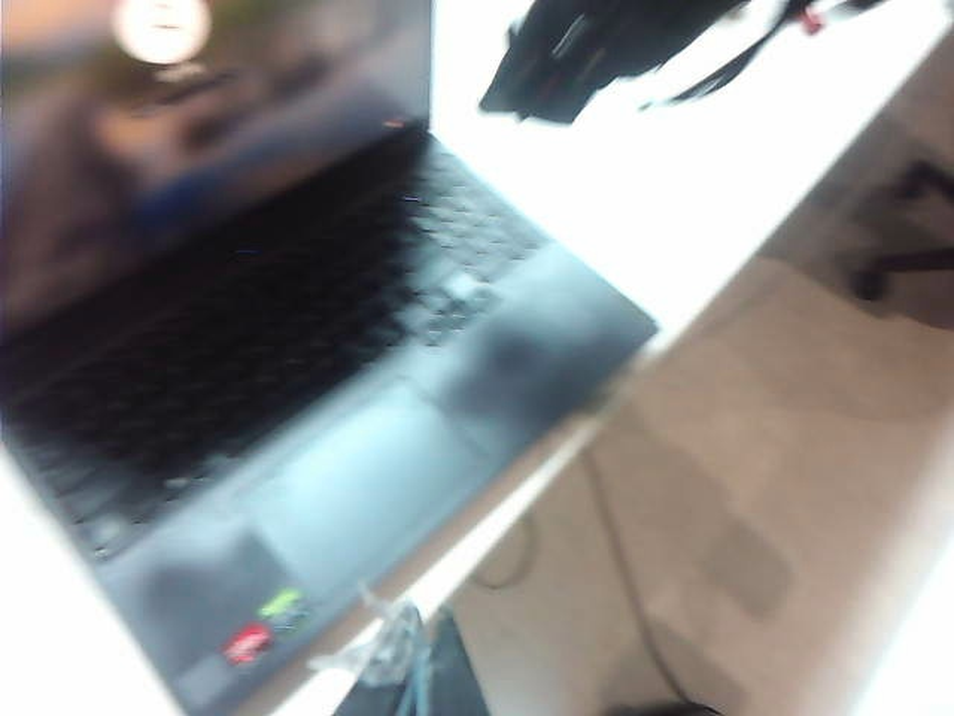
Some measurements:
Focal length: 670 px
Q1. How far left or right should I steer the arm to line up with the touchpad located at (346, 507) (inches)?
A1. 2.8 inches left

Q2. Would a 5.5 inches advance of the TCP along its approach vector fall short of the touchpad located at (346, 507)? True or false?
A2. True

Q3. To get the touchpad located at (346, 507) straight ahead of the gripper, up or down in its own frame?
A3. Down

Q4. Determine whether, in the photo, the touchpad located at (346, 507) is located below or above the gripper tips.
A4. Above

